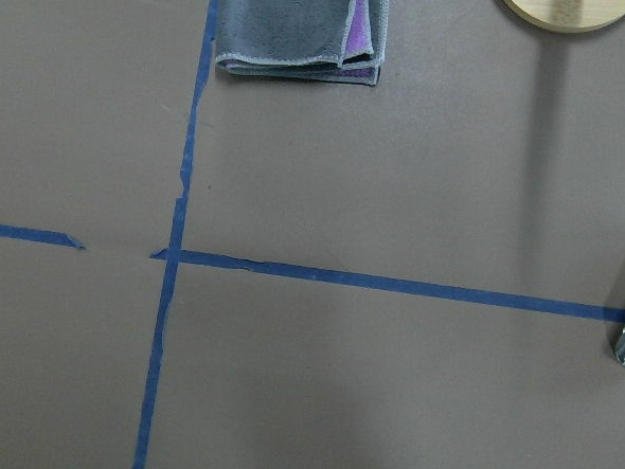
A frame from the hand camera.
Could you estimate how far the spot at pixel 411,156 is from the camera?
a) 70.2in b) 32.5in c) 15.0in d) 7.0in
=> c
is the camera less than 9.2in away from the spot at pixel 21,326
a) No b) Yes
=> a
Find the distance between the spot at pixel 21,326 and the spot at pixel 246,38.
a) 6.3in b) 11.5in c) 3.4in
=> b
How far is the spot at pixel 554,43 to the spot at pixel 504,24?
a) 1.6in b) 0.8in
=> a
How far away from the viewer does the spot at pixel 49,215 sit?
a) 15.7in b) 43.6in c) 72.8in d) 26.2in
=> a
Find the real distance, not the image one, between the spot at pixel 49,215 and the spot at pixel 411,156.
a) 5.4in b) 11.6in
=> b
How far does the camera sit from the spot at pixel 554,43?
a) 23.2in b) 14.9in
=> b
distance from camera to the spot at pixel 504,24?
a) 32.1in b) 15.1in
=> b
